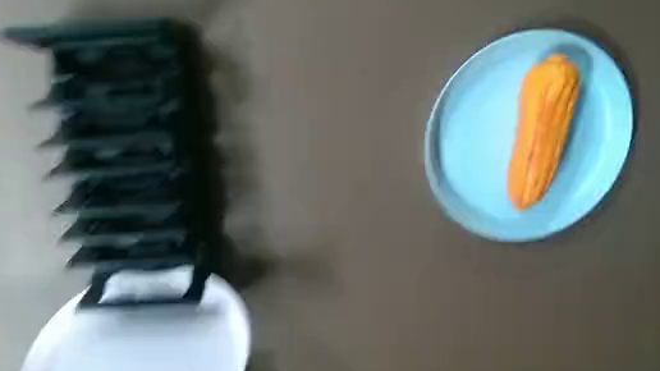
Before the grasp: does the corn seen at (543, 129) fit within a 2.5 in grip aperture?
Yes.
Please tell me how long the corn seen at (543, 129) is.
5.3 in.
